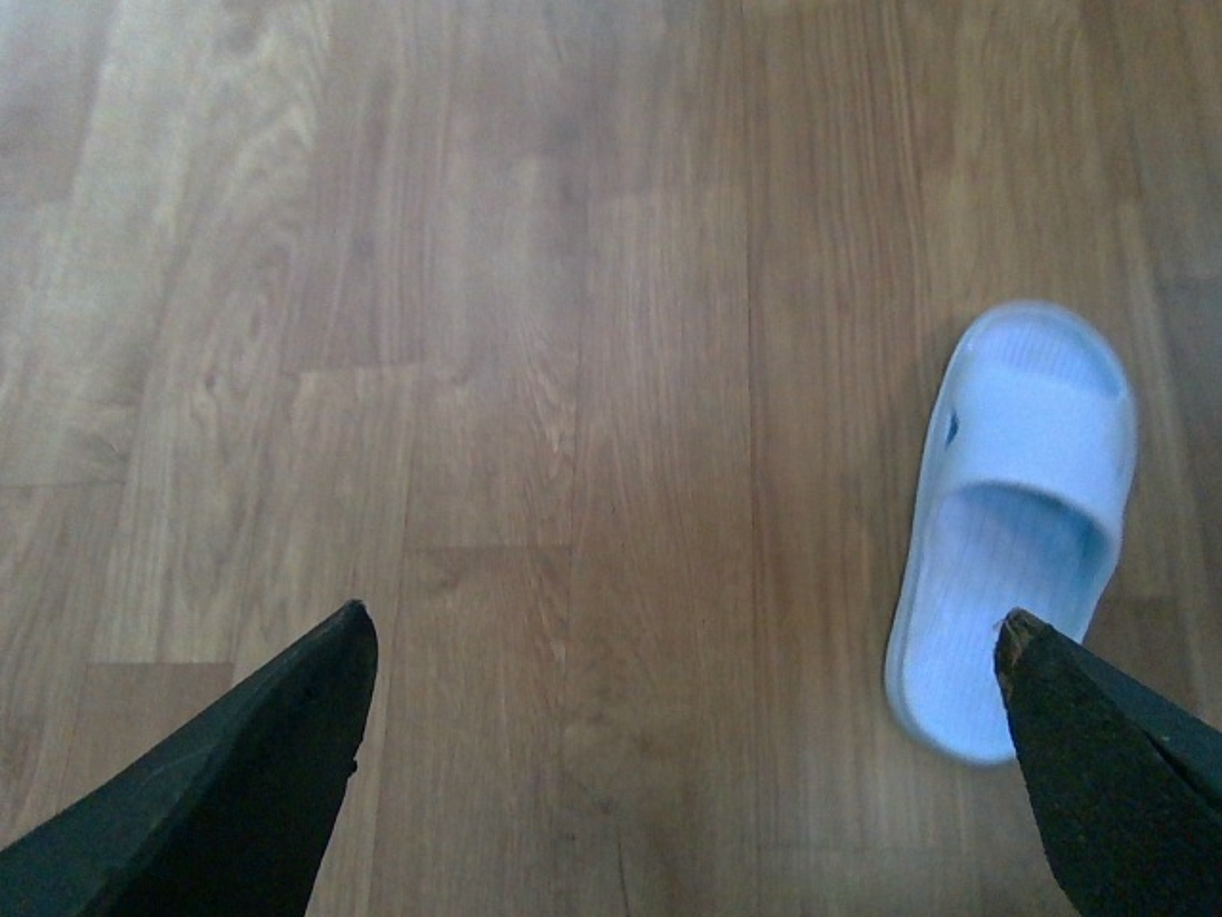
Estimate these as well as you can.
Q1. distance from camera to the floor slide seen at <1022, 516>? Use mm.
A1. about 392 millimetres

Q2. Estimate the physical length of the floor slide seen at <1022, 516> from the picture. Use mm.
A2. about 252 millimetres

